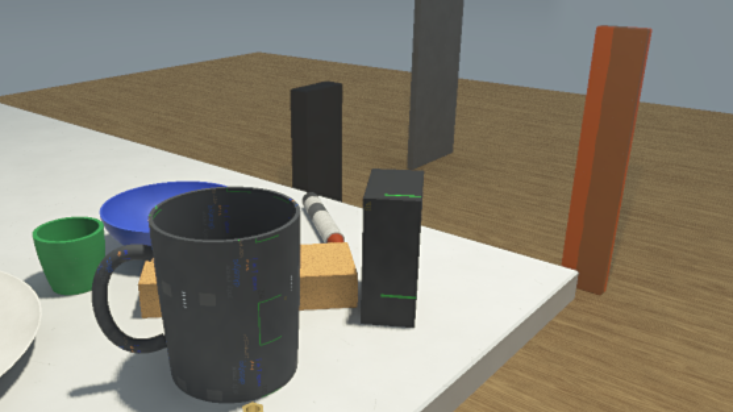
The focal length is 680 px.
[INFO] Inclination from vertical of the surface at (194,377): 3 deg
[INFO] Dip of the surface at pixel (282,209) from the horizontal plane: 90 deg
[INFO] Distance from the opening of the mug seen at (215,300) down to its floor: 11 centimeters
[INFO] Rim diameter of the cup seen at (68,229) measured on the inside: 5 centimeters
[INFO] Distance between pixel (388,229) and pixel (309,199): 25 centimeters
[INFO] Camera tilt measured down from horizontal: 21 deg
